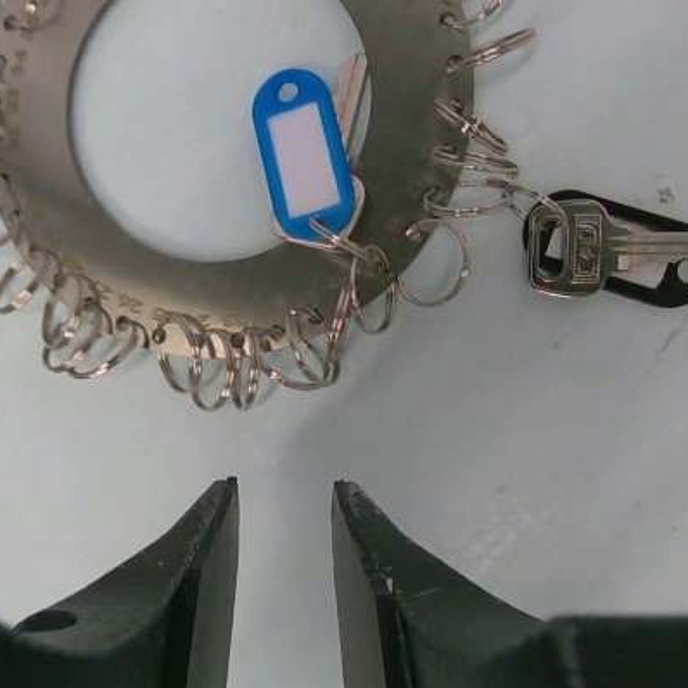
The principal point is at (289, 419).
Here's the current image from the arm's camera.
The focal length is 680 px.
In cm, how far is the blue key tag from the fingertips along x, y and z, given camera axes x forward, y right, z down? Positive values mean it lies in that axis's positive direction from the fingertips.
(2.8, 0.5, -8.8)
Position of the small silver key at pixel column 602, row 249 w.r.t. the fingertips, camera axes x forward, y right, z down, in cm.
(2.0, 8.0, -6.0)
